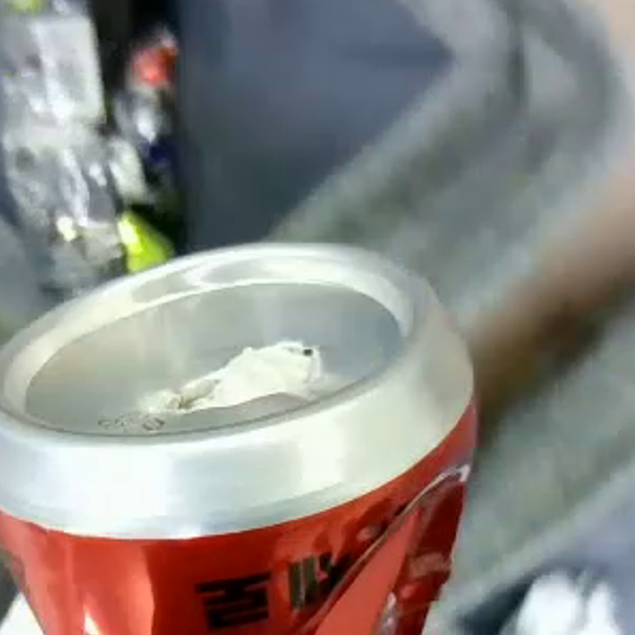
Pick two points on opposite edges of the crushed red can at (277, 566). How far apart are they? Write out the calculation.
True size ≈ 5.4 cm
Edges: (15, 566), (448, 566)
Size in the image = 448 - 15 = 433 px
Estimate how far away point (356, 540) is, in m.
0.08
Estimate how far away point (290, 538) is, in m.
0.08
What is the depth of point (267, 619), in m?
0.08
